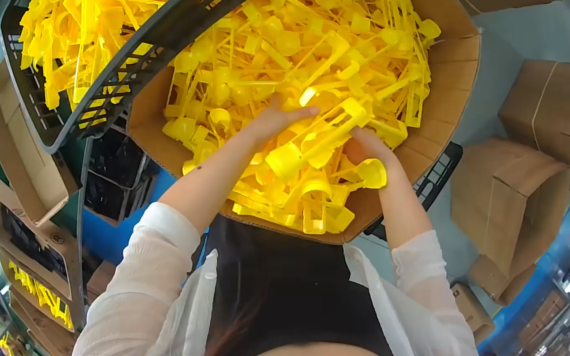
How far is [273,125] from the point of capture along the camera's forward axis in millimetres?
377

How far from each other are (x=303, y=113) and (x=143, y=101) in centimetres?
35.0

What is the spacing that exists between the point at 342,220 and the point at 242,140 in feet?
0.797

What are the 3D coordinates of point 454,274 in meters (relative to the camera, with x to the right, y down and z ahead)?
(1.228, 0.687, 1.482)

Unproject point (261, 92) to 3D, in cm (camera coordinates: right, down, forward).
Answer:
(-4.9, -18.4, 53.7)

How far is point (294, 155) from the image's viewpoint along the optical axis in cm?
35.6

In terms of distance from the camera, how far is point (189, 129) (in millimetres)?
509

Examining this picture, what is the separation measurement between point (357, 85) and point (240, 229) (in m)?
0.353

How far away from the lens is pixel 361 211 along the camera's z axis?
510 millimetres

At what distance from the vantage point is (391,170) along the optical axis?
15.65 inches

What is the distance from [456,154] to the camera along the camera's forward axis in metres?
0.652

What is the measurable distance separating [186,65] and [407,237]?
0.530m

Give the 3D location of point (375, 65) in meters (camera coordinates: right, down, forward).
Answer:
(0.206, -0.255, 0.523)

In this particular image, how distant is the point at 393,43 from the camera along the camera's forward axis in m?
0.474

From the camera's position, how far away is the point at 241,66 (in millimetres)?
519

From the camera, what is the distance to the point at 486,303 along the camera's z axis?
1.206 m
